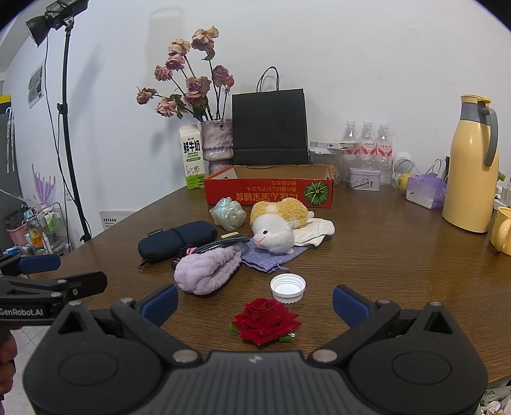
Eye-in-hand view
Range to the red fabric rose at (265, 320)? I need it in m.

0.202 metres

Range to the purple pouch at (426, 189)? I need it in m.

0.512 metres

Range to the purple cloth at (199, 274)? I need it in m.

0.263 metres

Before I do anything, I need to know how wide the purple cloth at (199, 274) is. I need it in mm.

48 millimetres

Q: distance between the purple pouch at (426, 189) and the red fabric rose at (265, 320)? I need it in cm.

57.8 centimetres

